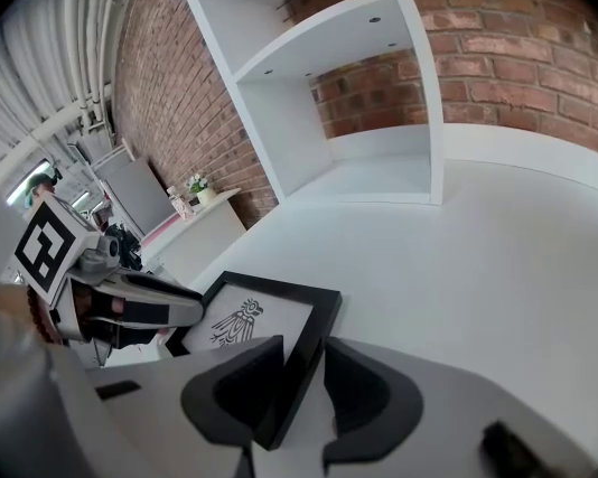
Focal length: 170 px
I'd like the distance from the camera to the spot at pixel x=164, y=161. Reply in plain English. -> From the viewpoint of this photo, the spot at pixel x=164, y=161 is 1.345 m away.
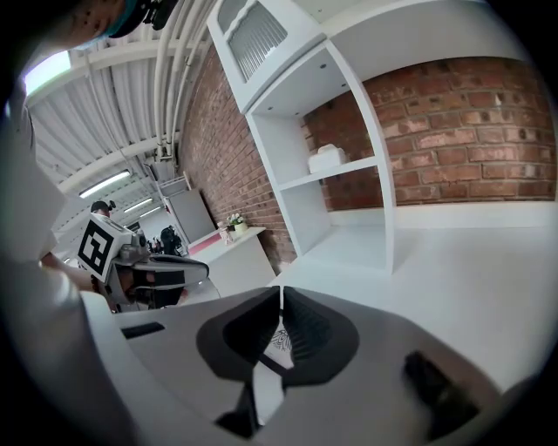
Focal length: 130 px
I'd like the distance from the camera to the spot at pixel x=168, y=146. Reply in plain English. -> From the viewpoint of this photo, the spot at pixel x=168, y=146 is 1.851 m away.
